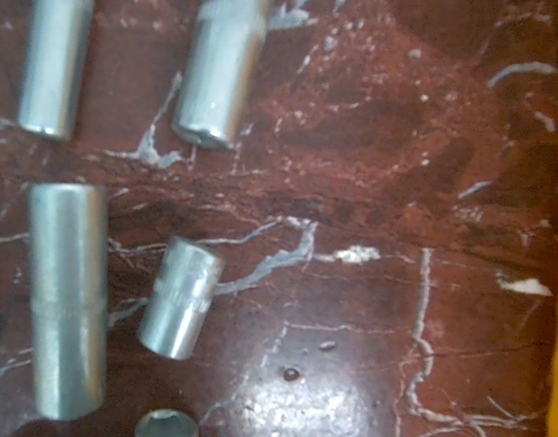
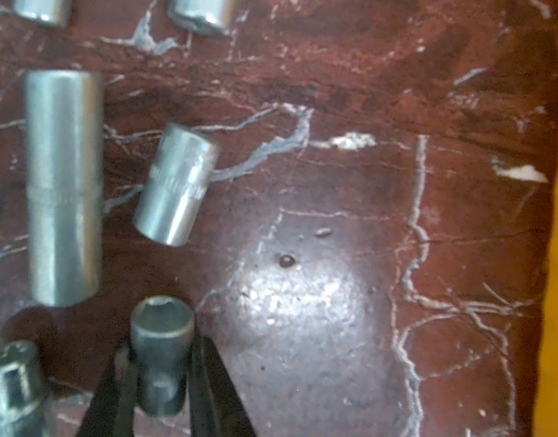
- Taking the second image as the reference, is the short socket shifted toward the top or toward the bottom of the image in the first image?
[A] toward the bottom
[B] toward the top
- [A] toward the bottom
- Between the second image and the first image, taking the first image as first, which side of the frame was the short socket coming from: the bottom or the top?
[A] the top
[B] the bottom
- [B] the bottom
